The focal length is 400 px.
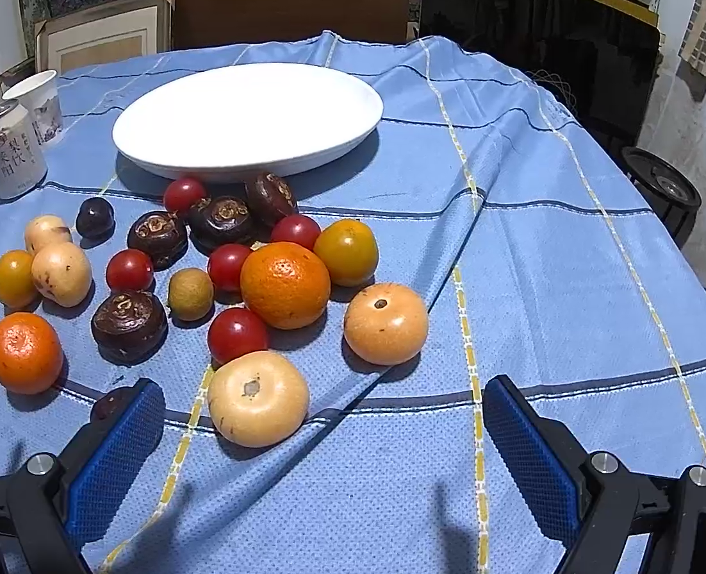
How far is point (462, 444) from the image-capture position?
0.560 feet

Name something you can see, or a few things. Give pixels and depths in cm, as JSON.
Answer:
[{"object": "empty white oval plate", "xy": [247, 121], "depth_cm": 36.3}, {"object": "dark screen", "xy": [542, 57], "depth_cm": 109.9}, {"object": "pale round fruit", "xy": [258, 397], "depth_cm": 15.1}, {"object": "white drink can", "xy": [10, 160], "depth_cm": 24.9}, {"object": "paper cup", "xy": [36, 99], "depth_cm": 29.0}]

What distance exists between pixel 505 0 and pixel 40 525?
1.462 meters

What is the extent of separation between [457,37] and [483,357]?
127.2 cm

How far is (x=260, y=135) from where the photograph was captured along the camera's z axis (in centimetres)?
34.2

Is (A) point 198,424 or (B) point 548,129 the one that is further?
(B) point 548,129

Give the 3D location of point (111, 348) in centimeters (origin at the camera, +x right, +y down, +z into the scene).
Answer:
(-12.4, 3.3, 17.5)

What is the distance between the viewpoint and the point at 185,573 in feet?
0.392

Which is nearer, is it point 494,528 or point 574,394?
point 494,528

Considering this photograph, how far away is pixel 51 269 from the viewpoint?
7.14 inches

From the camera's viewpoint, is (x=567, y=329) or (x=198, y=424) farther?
(x=567, y=329)

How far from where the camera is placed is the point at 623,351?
20.8 cm

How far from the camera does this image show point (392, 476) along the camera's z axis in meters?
0.159

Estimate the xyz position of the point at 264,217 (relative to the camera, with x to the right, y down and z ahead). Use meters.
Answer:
(-0.056, -0.044, 0.243)

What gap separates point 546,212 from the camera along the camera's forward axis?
29.4 cm

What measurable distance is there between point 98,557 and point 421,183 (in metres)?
0.328

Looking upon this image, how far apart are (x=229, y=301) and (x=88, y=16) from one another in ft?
5.064

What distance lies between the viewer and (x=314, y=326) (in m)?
0.213
